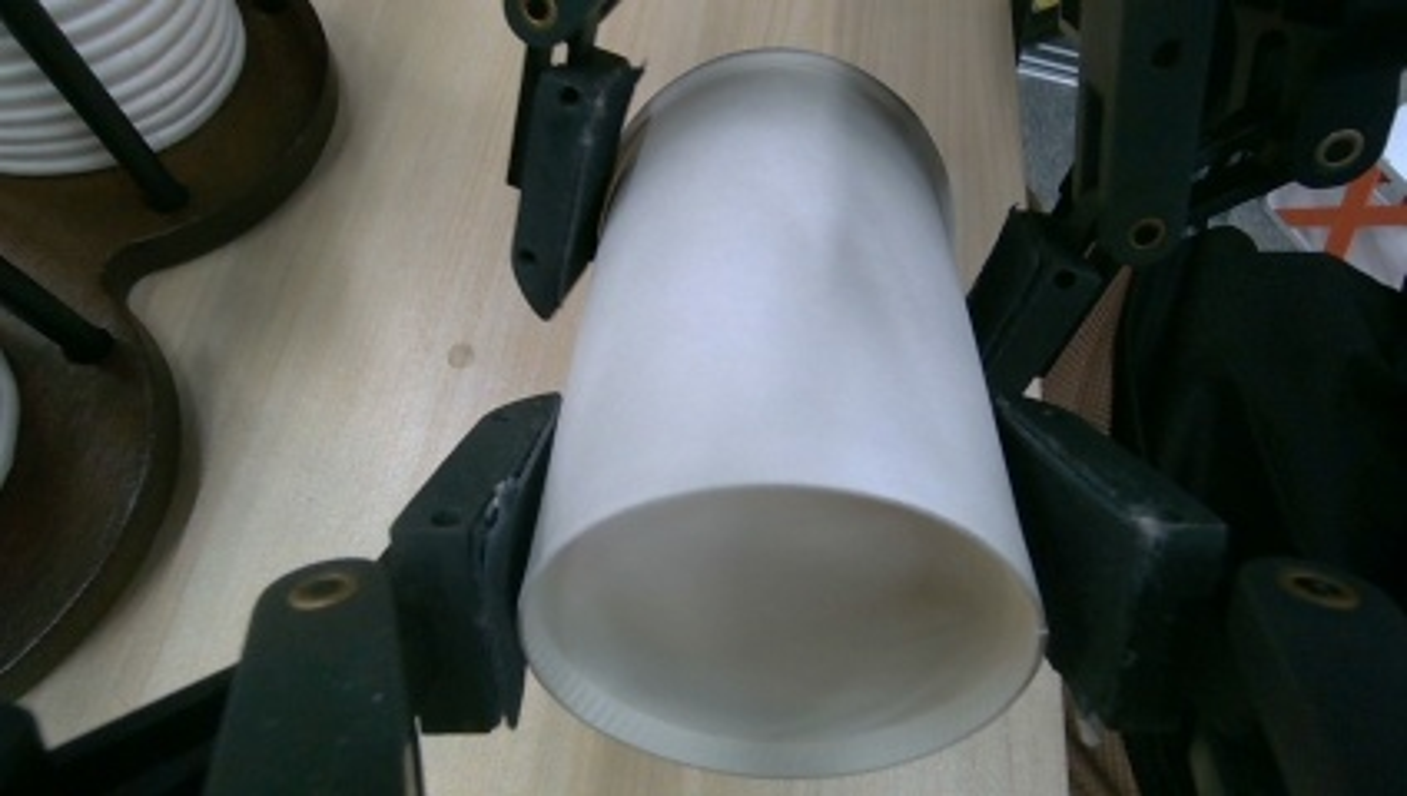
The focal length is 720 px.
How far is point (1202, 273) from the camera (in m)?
0.273
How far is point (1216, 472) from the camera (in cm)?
23.2
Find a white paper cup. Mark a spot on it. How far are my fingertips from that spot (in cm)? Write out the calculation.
Where the fingertips would meet: pixel (765, 446), depth ≈ 11.4 cm
White paper cup: pixel (784, 625), depth ≈ 7.2 cm
Forward = object depth - fingertip depth = 7.2 - 11.4 = -4.2 cm
Right of the fingertips ≈ -0.2 cm
Down from the fingertips ≈ 1.5 cm
Distance = √(forward² + right² + down²) = √((-4.2)² + (-0.2)² + 1.5²) = 4.5 cm
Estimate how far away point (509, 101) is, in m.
0.202
